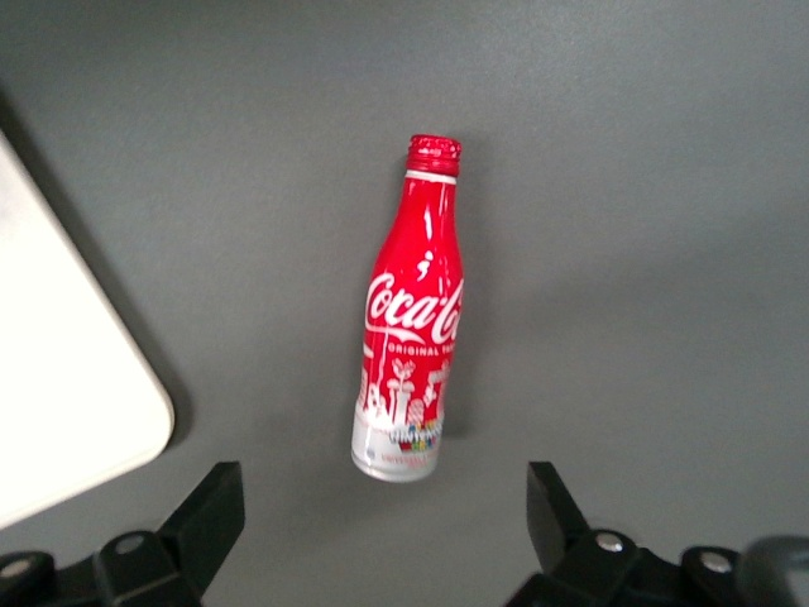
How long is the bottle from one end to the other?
About 18.4 centimeters
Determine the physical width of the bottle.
About 4.9 centimeters
